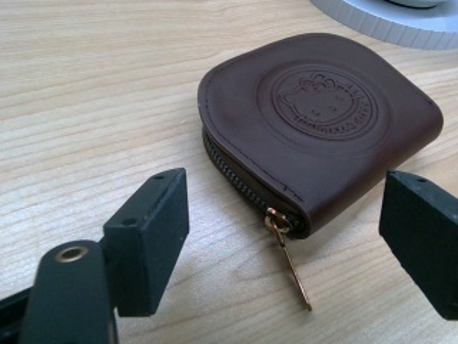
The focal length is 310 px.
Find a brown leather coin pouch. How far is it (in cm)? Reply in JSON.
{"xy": [318, 118], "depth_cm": 13.4}
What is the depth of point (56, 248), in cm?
6.4
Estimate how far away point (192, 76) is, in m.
0.178
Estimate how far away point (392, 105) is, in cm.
14.5
